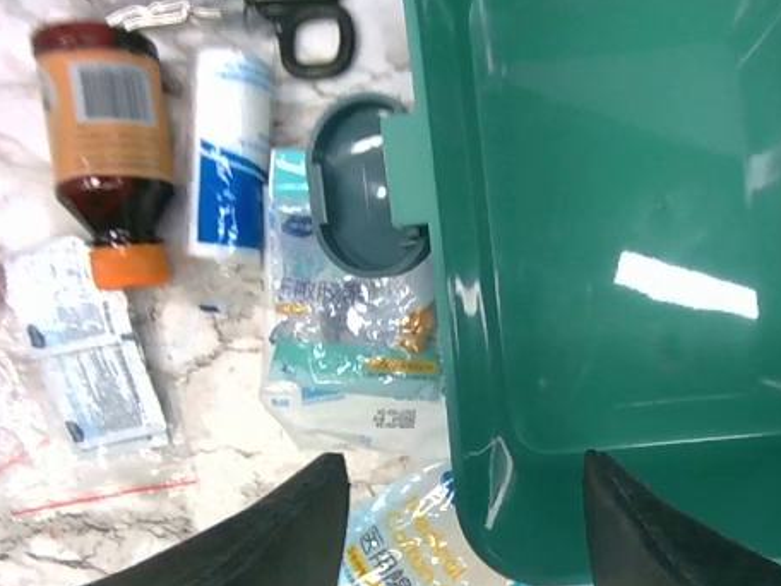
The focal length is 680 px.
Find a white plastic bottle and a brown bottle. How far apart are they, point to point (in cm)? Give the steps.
White plastic bottle: pixel (235, 81), depth ≈ 26.4 cm
Brown bottle: pixel (98, 69), depth ≈ 25.3 cm
Gap across the image ≈ 4.8 cm
Depth gap = 26.4 - 25.3 = 1.1 cm
Straight-line distance = √(gap across the image² + depth gap²) = √(4.8² + 1.1²) = 4.9 cm
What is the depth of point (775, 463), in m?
0.26
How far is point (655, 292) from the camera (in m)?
0.28
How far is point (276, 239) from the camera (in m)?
0.27
